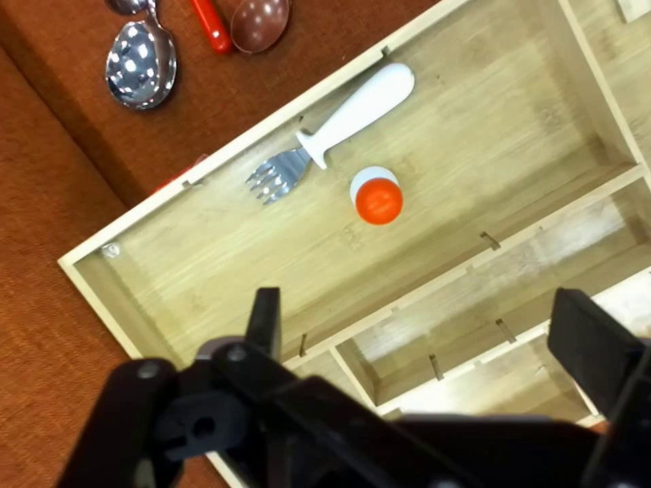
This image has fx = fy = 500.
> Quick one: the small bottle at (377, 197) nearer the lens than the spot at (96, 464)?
no
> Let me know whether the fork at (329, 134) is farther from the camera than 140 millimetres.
yes
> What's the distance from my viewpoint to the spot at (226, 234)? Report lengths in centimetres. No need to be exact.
38 centimetres
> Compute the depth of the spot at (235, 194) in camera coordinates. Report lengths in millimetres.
368 millimetres
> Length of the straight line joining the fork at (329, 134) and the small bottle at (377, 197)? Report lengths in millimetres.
64 millimetres
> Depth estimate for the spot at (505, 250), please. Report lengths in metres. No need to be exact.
0.33 metres
